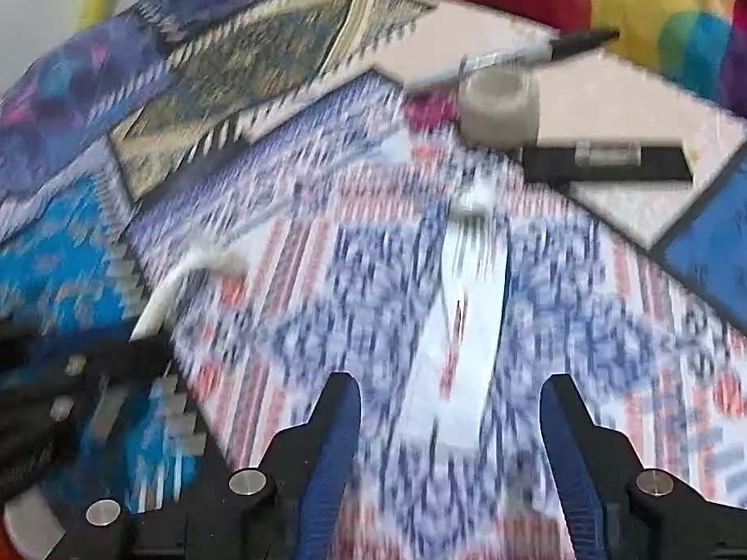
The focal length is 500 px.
1. Viewed in portrait after an anticlockwise quarter-turn, does the tape roll lie toward the top or bottom?
[1] top [2] bottom
[1] top
2. Scanning sideways across the image, starting from which edge, left or right, would the tape roll turn up sooner?
[1] right [2] left
[1] right
